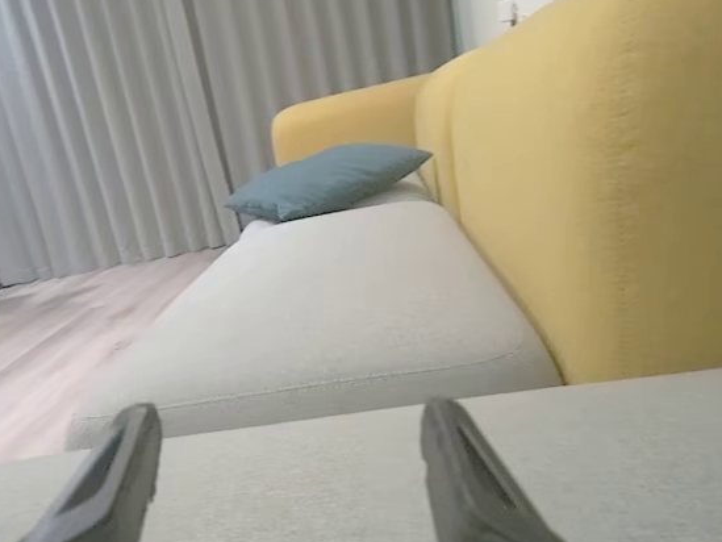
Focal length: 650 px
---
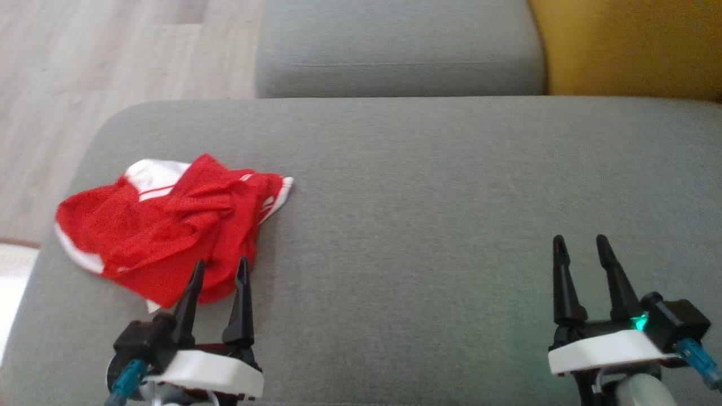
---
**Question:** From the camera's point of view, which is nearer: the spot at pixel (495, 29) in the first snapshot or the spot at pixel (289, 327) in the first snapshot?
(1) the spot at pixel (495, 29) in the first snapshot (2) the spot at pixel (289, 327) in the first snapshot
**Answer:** 2

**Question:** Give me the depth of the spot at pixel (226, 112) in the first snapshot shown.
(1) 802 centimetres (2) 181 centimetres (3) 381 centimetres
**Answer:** 3

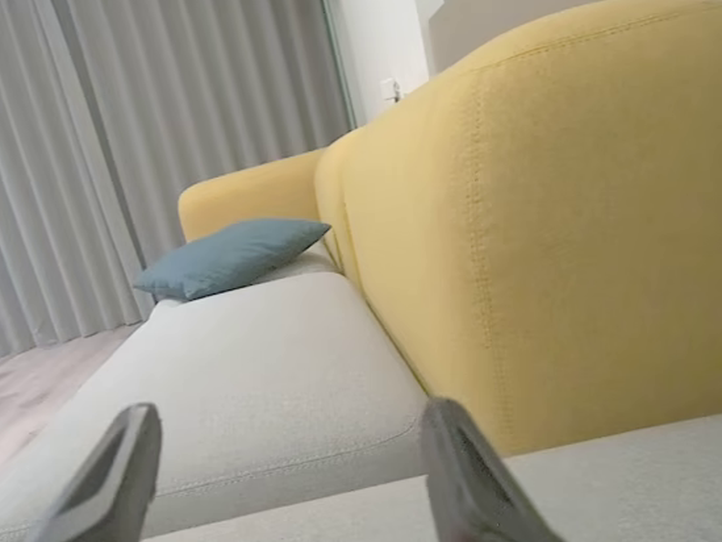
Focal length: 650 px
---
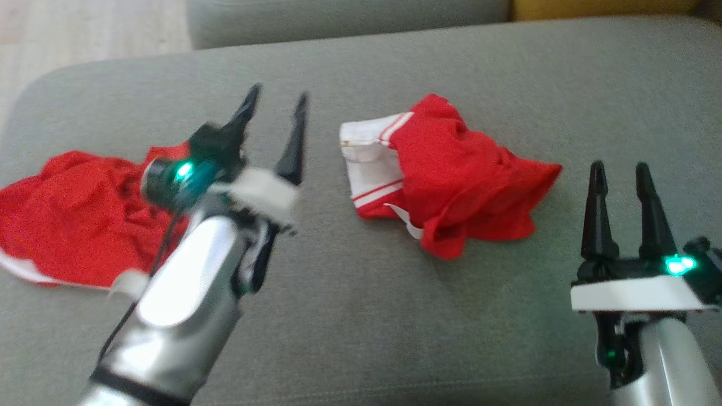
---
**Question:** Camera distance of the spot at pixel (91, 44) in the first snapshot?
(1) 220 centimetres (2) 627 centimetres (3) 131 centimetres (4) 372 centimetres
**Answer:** 4

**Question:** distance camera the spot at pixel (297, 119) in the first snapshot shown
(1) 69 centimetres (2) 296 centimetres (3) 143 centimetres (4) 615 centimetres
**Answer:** 2

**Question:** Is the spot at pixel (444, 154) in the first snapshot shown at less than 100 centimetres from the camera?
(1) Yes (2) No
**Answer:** 2

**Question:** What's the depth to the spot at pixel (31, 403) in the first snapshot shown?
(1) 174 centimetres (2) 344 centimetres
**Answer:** 1

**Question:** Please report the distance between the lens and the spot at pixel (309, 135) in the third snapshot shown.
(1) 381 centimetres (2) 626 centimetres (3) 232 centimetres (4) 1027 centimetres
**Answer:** 1

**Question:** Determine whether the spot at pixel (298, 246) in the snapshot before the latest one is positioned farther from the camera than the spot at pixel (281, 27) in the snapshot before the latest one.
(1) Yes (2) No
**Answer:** 2

